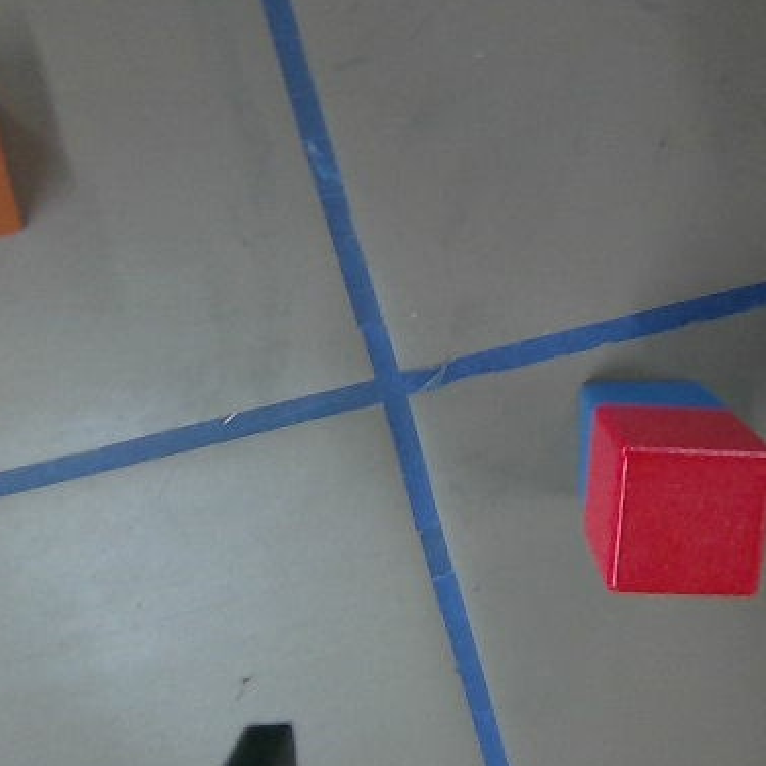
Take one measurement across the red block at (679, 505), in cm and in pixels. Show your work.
Real size ≈ 6.3 cm
Edges: (676, 594), (684, 410)
Size in pixels = √((684 - 676)² + (594 - 410)²) = 184 px
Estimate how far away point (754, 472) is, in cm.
28.9
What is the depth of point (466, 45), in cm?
34.0
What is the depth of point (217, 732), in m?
0.407
